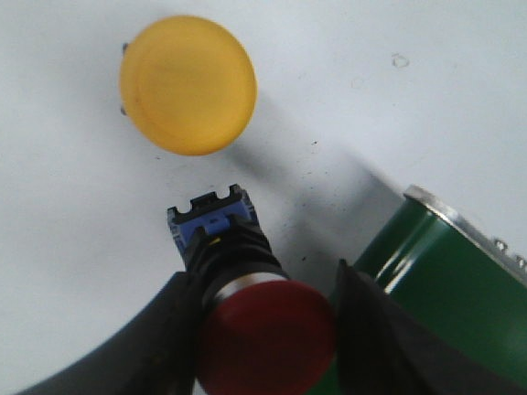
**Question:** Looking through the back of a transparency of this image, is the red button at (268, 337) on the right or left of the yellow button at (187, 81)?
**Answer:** Left

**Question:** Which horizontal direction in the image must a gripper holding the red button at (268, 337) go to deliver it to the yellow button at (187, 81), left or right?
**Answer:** Left

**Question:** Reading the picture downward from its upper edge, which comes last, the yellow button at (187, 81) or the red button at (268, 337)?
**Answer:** The red button

